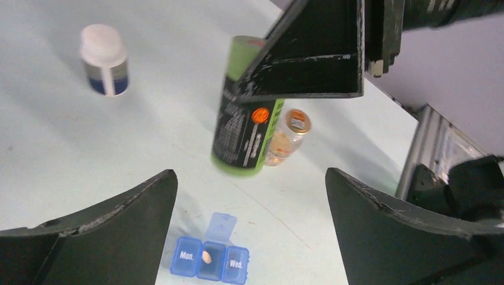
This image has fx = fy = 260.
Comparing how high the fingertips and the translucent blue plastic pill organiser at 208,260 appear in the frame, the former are higher.
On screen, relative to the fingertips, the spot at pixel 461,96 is higher.
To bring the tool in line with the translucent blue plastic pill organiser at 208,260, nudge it left.
